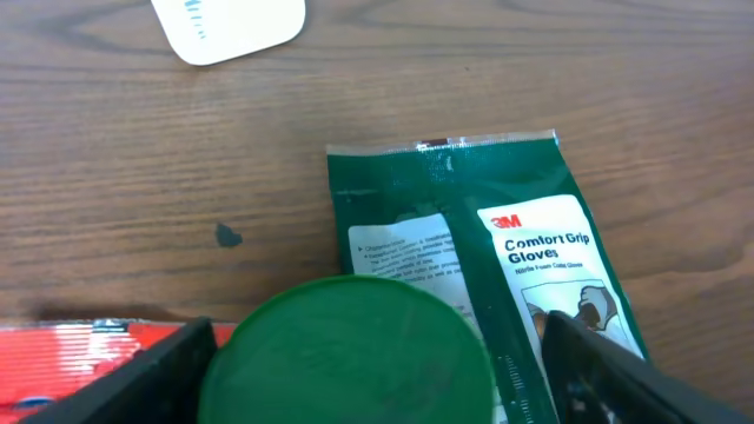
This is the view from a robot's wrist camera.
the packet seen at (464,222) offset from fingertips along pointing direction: 4.1 inches
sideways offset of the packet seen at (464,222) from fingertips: 1.8 inches to the right
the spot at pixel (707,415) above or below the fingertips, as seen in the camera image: below
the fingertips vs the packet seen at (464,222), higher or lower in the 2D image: lower
